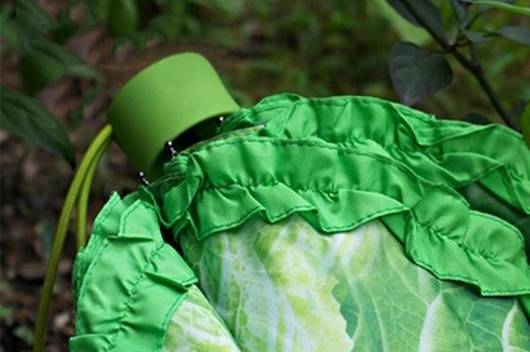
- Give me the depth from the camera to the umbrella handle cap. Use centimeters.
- Approximately 66.3 cm
